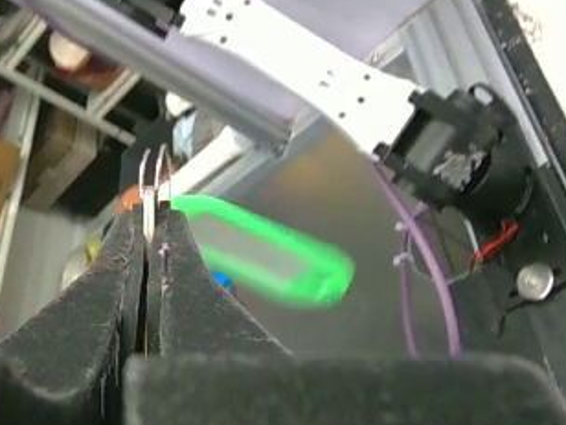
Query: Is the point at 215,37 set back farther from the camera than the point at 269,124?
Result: no
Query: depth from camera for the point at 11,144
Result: about 98.2 inches
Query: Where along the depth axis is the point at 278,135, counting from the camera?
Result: about 37.0 inches
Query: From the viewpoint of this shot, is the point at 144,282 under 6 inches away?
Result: yes
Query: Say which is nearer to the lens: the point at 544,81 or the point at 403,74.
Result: the point at 544,81
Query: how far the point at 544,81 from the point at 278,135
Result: about 14.0 inches
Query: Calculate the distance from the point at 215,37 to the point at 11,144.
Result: about 85.4 inches
